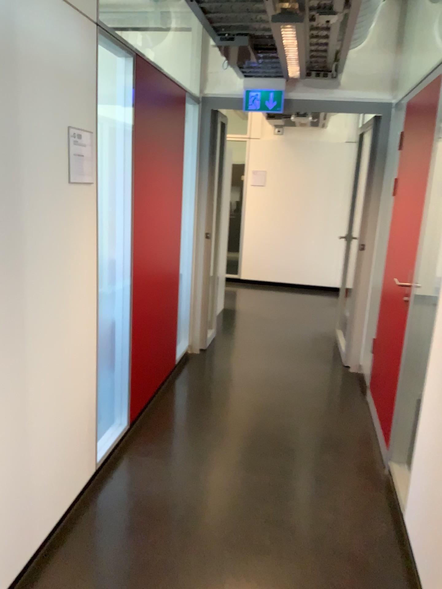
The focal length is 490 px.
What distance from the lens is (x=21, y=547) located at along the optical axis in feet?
6.11

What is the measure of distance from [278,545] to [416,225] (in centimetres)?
171

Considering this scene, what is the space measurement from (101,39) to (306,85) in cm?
203

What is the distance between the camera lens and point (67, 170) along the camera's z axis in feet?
6.24

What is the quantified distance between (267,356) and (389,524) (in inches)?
86.7

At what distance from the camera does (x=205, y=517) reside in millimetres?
2277

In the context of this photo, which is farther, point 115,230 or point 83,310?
point 115,230

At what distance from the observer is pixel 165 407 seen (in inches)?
132

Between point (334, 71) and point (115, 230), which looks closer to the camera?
point (115, 230)

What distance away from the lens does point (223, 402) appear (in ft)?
11.4

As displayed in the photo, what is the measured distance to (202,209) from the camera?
4.22 meters

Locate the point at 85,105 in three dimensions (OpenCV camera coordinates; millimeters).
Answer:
(-555, -750, 2027)

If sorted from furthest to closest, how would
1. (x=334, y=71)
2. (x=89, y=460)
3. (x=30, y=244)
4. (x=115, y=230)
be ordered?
(x=334, y=71)
(x=115, y=230)
(x=89, y=460)
(x=30, y=244)

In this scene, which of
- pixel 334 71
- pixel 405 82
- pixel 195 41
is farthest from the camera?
pixel 195 41

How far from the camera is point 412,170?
8.86 ft

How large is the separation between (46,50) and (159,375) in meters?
2.32

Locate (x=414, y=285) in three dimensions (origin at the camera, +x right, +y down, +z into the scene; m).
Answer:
(1.02, -0.01, 2.58)

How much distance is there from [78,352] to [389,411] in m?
1.87

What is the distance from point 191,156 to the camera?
3.94 metres

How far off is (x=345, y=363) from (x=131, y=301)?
2211 millimetres

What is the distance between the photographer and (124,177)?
8.72 ft

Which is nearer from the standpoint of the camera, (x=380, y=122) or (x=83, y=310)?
(x=83, y=310)

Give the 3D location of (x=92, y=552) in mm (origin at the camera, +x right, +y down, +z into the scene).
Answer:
(-527, 1087, 2027)
